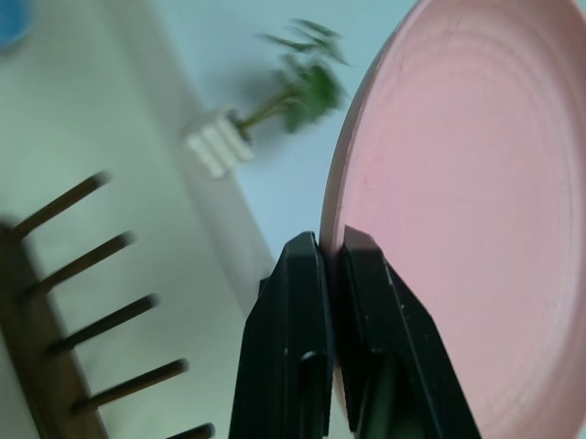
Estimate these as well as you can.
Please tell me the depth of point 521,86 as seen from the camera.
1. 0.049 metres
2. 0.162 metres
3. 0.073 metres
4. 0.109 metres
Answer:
2. 0.162 metres
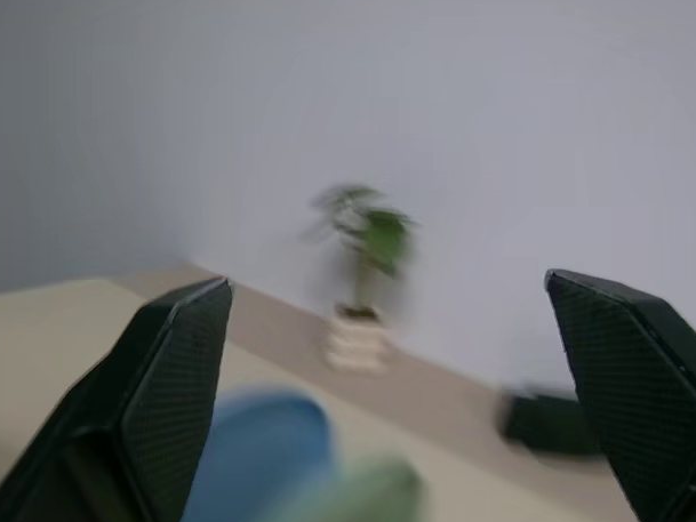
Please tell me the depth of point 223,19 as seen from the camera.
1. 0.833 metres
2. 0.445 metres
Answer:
1. 0.833 metres
